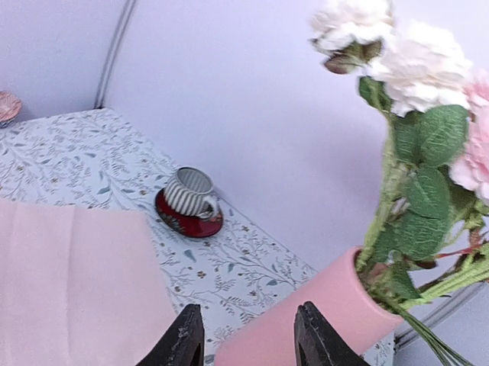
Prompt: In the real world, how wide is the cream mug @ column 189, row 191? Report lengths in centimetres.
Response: approx. 10.8 centimetres

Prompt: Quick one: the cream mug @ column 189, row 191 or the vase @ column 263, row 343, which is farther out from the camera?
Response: the cream mug

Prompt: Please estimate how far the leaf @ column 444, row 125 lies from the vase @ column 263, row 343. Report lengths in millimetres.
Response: approx. 258 millimetres

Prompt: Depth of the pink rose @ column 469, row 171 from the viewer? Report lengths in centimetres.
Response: approx. 10.6 centimetres

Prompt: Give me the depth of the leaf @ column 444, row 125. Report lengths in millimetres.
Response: approx. 111 millimetres

